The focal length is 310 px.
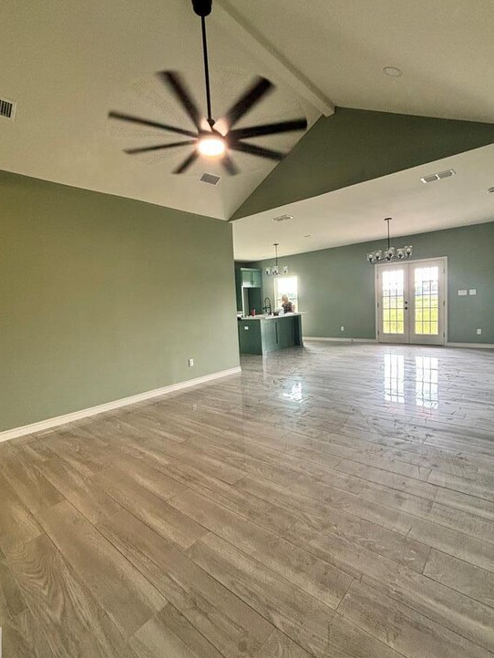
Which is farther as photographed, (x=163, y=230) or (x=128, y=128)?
(x=163, y=230)

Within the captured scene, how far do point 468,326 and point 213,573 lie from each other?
7805mm

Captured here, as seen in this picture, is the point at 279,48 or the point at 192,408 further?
the point at 192,408

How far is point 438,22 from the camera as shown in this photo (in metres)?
1.92

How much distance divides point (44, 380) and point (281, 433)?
2.76 m

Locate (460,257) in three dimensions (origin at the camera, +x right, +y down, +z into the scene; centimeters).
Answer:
(494, -165, 698)

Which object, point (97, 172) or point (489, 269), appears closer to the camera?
point (97, 172)

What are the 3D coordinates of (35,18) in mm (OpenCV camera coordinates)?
(-1528, -2240, 2216)

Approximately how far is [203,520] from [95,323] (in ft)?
9.85

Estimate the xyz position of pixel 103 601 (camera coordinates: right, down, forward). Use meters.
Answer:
(-0.63, 1.20, 1.35)

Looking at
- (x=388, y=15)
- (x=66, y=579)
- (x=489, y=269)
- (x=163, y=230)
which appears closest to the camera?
(x=66, y=579)

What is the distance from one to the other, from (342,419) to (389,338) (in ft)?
19.2

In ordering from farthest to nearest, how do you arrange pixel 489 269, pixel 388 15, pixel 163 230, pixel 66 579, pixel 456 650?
pixel 489 269 > pixel 163 230 > pixel 388 15 > pixel 66 579 > pixel 456 650

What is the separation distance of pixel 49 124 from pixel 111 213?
121cm

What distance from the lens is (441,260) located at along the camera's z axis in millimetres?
7248

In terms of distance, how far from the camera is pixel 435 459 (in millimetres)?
2349

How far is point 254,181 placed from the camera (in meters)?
4.97

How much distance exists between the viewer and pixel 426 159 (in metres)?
3.47

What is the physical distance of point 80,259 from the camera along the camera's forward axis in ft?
12.6

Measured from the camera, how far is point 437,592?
4.26 feet

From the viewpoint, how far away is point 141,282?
4.46m

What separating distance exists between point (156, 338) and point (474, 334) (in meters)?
7.04

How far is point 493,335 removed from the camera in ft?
22.1
